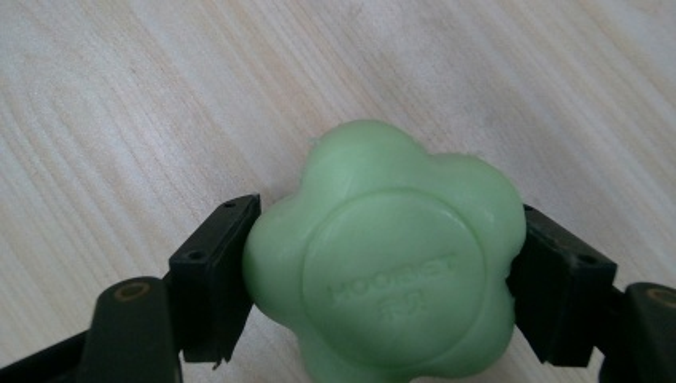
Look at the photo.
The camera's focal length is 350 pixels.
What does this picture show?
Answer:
A black gripper is holding a pale green, flower-shaped object with raised lettering over a light surface with a wood-grain pattern.
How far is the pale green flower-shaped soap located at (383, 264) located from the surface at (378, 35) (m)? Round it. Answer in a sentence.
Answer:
The pale green flower-shaped soap located at (383, 264) and the surface at (378, 35) are 0.08 meters apart.
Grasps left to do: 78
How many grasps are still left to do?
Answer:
78 grasps
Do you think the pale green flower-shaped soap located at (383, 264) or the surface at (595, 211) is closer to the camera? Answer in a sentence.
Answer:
Of the pale green flower-shaped soap located at (383, 264) and the surface at (595, 211), the one in front from the camera's view is the pale green flower-shaped soap located at (383, 264).
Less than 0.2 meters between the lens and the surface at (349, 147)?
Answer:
yes
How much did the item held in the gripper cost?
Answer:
The photo doesn't show its price, so I can't tell.
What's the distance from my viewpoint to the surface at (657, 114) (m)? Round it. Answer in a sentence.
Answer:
From where the picture was taken, the surface at (657, 114) is about 0.11 meters away.
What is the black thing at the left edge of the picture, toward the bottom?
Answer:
It is one of the gripper's fingers.
